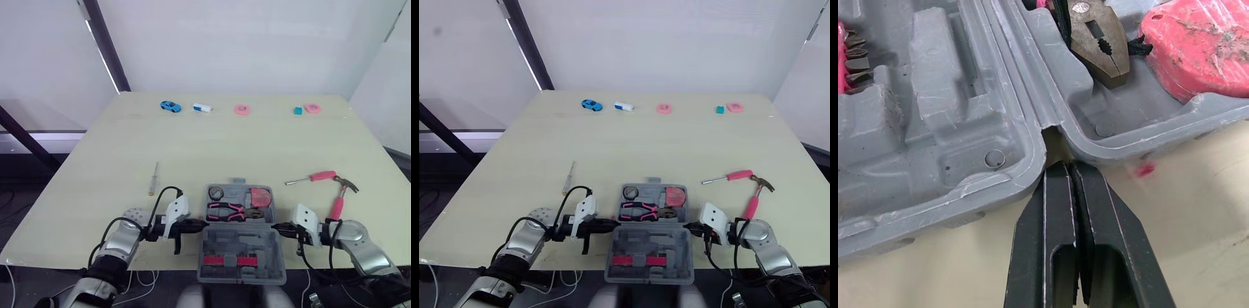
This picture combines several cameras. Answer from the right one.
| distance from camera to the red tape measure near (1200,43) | 0.101 meters. |
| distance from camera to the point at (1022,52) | 0.103 meters. |
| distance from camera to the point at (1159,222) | 0.091 meters. |
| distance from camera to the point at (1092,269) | 0.060 meters. |
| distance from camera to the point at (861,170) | 0.097 meters. |
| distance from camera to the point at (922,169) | 0.096 meters. |
